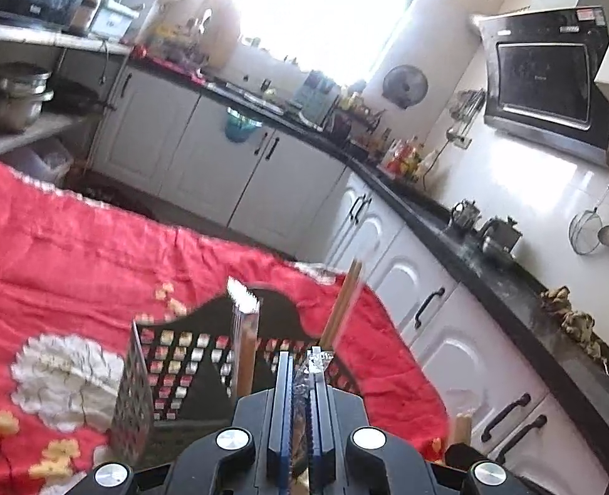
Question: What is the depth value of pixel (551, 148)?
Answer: 1.40 m.

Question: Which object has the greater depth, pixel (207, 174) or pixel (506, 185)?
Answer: Pixel (207, 174).

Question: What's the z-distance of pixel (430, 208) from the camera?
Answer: 1.54 m.

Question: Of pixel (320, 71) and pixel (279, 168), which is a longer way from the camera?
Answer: Pixel (320, 71).

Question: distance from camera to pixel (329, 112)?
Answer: 2.33 m.

